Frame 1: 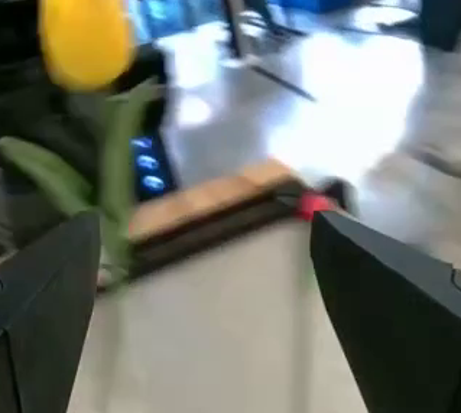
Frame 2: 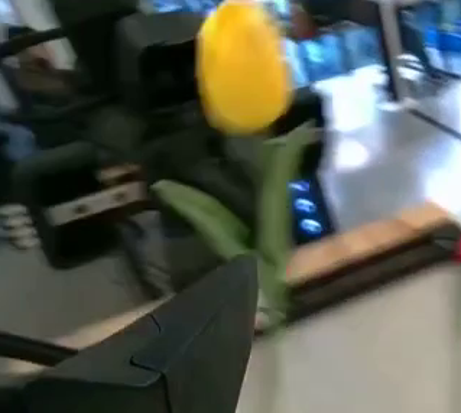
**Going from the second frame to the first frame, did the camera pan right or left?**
right

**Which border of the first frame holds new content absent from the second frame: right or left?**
right

